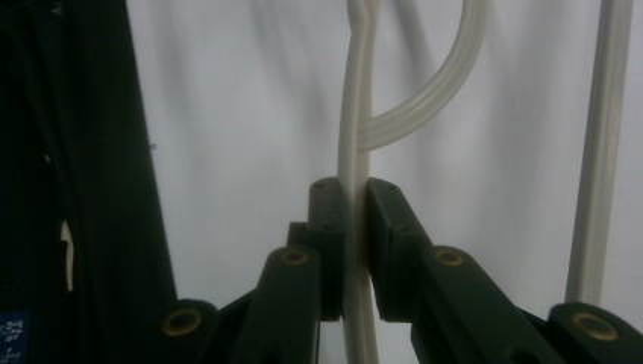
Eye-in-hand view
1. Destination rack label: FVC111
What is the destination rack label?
The destination rack label is FVC111.
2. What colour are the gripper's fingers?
The gripper's fingers are black.
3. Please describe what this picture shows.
The picture shows a black gripper closed around a pale, tube-like upright with a curved branch, in front of a white backdrop, with dark material at the left and another pale upright at the right.
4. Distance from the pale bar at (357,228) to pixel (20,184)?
Straight line: 26.0 cm.
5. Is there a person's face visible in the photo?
No, there is no person's face visible in the photo.
